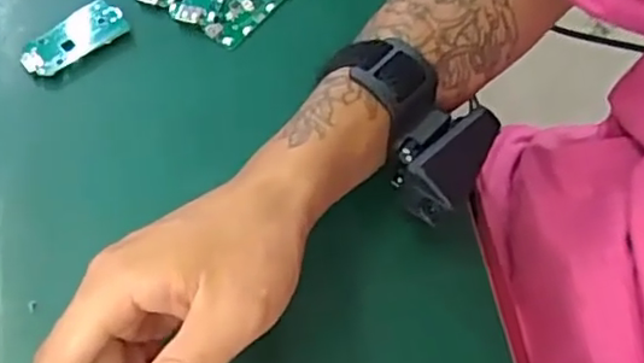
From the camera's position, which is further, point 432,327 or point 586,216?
point 586,216

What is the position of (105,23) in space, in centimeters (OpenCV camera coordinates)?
(-12.8, -9.4, 40.3)

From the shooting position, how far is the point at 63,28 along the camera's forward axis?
0.397 meters

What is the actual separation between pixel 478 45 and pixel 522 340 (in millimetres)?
198

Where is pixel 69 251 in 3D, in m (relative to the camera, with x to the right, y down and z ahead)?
(-0.131, 0.036, 0.355)

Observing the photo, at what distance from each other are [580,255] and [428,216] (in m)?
0.155

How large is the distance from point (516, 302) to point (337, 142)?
0.214 meters

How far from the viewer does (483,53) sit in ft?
1.218

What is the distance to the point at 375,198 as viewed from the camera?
0.362 meters

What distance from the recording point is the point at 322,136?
12.32 inches

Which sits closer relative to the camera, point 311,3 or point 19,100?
point 19,100

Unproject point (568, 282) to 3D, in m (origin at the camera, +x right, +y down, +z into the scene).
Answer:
(0.144, 0.059, 0.448)

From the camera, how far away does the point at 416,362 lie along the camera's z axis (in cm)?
36.5

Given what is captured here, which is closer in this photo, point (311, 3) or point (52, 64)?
point (52, 64)

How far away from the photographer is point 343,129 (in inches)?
12.56

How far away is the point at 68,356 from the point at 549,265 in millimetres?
307

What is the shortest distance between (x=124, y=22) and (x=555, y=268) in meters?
0.299

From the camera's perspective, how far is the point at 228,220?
276 millimetres

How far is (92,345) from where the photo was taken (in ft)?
0.841

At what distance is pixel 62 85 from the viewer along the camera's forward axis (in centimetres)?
38.4

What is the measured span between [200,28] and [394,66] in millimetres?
133
